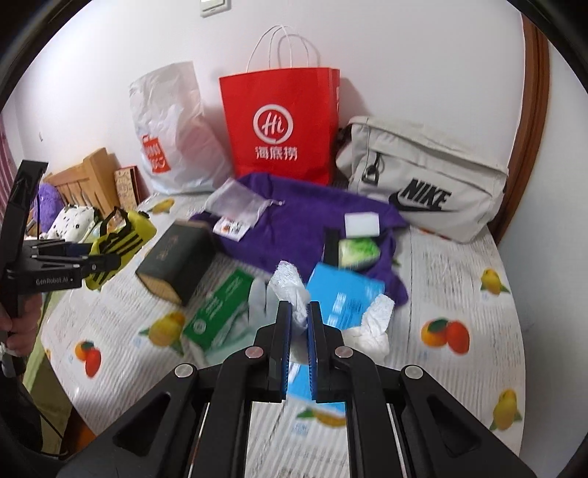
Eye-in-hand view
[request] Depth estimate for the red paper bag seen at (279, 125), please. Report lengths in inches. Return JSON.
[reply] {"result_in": 15.7}
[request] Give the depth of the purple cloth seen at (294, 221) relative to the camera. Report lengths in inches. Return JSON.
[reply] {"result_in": 16.4}
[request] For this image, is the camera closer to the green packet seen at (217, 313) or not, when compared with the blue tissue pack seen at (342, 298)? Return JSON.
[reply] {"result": false}
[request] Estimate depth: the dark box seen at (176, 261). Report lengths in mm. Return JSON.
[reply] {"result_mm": 273}
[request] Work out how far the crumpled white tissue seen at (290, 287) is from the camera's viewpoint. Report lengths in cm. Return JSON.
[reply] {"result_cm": 13.2}
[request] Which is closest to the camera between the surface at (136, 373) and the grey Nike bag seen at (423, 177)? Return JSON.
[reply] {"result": "surface at (136, 373)"}
